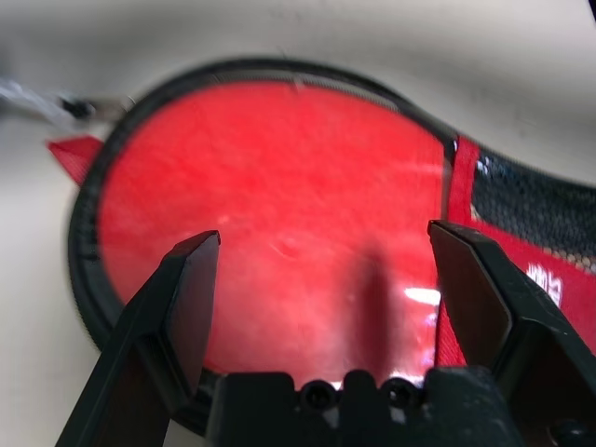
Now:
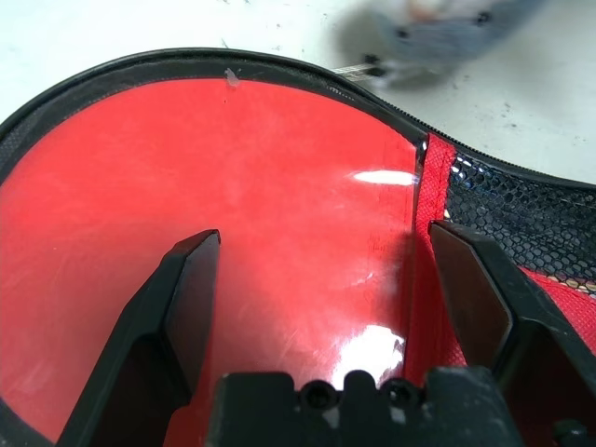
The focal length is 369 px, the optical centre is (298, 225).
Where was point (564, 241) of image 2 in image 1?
[568, 231]
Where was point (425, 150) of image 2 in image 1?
[455, 151]
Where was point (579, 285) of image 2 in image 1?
[577, 262]
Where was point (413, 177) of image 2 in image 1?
[444, 170]
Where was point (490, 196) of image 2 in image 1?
[507, 192]
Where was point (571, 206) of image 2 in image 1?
[573, 199]
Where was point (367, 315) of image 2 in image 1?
[409, 274]
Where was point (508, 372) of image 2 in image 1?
on the gripper
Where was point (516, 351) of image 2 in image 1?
on the gripper
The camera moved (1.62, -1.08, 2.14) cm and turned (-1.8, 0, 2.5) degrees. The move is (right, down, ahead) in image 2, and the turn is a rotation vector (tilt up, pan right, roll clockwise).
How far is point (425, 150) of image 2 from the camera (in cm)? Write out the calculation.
In image 1: (455, 151)
Lens distortion: small
With the camera's turn undone = (455, 151) rotated by (1.8, 0, -2.5) degrees = (452, 132)
Parallax in x = 452 − 425 = 27 px
Pixels from centre = 452 − 298 = 154 px
Depth = (focal length × move right − pixels from centre × move ahead) ÷ parallax = (369 × 1.62 − 154 × 2.14) ÷ 27 = (597.78 − 329.56) ÷ 27 = 268.22 ÷ 27 = 9.9 cm
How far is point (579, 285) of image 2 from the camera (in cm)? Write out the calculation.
In image 1: (577, 262)
Lens distortion: small
With the camera's turn undone = (577, 262) rotated by (1.8, 0, -2.5) degrees = (577, 238)
Parallax in y = 238 − 285 = -47 px
Pixels from centre = 238 − 225 = 13 px
Depth = (focal length × move down − pixels from centre × move ahead) ÷ parallax = (369 × (-1.08) − 13 × 2.14) ÷ (-47) = (-398.52 − 27.82) ÷ (-47) = -426.34 ÷ (-47) = 9.1 cm
